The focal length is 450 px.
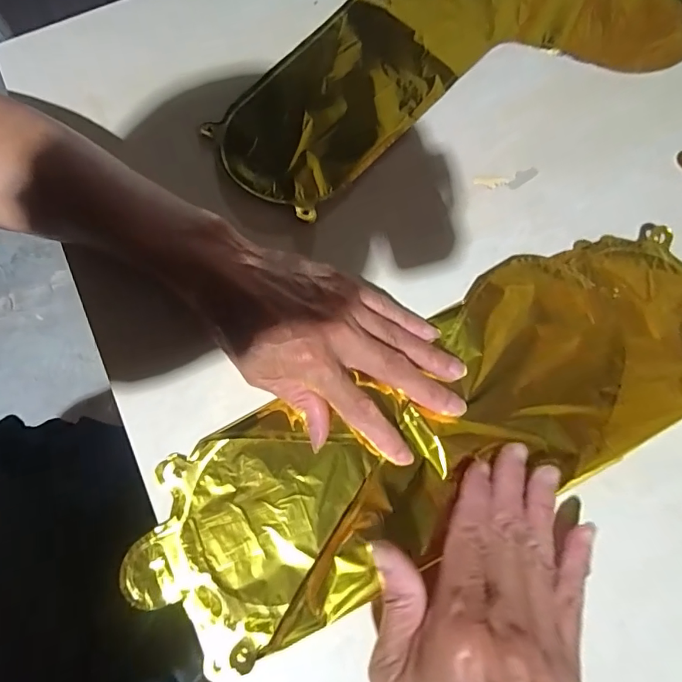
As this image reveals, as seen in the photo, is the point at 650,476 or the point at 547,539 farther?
the point at 650,476

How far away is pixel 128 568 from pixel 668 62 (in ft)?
1.82

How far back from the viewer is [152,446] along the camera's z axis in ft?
0.95

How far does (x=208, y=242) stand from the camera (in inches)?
10.71

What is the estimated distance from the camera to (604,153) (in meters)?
0.37

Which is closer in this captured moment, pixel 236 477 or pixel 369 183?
pixel 236 477

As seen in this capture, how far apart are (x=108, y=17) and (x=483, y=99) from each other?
345 mm

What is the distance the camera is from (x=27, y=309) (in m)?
1.10

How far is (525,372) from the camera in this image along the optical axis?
12.67 inches

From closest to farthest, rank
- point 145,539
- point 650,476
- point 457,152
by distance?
point 145,539, point 650,476, point 457,152

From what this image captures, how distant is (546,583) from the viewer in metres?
0.27

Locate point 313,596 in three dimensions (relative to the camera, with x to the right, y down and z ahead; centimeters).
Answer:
(-1.9, 14.6, 27.7)

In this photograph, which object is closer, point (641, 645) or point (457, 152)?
point (641, 645)

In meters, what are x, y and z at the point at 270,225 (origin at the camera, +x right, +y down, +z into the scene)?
(-0.055, -0.088, 0.329)

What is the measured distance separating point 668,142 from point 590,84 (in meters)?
0.07

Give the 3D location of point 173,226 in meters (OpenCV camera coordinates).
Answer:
(-0.108, -0.074, 0.271)

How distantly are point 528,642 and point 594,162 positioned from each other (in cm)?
32.8

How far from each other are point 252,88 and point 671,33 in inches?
14.02

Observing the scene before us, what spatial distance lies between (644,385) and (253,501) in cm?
26.3

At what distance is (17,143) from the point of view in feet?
0.83

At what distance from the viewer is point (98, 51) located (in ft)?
1.26

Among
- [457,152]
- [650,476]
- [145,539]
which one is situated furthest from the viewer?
[457,152]

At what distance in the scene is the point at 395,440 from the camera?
29.7cm
